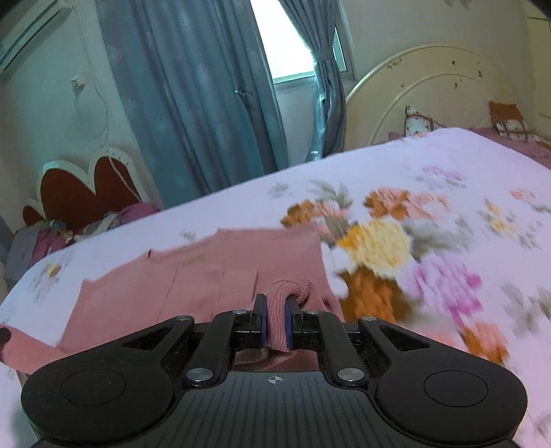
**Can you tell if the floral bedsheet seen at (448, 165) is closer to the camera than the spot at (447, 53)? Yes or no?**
Yes.

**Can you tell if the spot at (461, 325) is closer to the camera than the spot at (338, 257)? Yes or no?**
Yes.

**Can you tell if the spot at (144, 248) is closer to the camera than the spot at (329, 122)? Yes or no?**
Yes.

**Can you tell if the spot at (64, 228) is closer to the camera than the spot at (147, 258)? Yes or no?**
No.

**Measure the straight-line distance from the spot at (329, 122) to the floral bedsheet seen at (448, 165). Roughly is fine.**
Approx. 908 millimeters.

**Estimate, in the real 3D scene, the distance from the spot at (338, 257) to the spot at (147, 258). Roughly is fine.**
Approx. 389 millimeters.

